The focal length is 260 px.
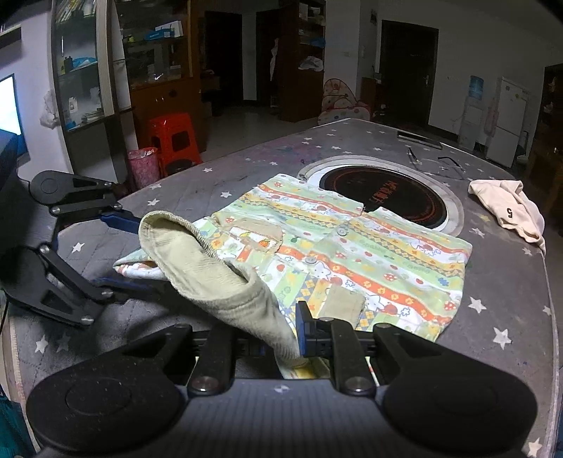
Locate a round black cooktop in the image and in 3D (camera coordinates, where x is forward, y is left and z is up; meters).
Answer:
(384, 194), at (0.437, -0.183, 0.088)

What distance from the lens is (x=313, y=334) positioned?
0.328ft

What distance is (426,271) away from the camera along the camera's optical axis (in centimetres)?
27.0

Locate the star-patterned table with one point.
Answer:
(510, 282)

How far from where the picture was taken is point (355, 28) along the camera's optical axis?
9.532 feet

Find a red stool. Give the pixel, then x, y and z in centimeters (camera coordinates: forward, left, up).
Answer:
(174,137), at (181.9, 83.9, 83.3)

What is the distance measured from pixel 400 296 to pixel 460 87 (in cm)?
490.6

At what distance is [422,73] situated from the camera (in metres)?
3.369

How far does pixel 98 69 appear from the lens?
41.25 inches

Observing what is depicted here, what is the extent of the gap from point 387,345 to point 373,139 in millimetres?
763

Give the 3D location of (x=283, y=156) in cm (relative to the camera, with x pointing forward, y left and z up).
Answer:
(55.9, -0.5, 19.4)

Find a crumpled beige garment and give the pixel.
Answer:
(510, 211)

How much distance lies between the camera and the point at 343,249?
0.299 meters

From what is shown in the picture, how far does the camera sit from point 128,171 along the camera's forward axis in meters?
1.594

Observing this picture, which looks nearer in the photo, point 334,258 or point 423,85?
point 334,258

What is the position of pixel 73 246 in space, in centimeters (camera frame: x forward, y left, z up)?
(30.6, 31.8, -0.4)

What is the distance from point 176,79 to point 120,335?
2.403 metres

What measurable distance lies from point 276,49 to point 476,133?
11.467 ft

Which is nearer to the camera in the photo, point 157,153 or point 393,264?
point 393,264

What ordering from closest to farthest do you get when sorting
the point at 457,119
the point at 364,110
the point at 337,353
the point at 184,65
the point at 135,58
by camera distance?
the point at 337,353 → the point at 135,58 → the point at 184,65 → the point at 364,110 → the point at 457,119

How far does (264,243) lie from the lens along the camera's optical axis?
0.299 metres
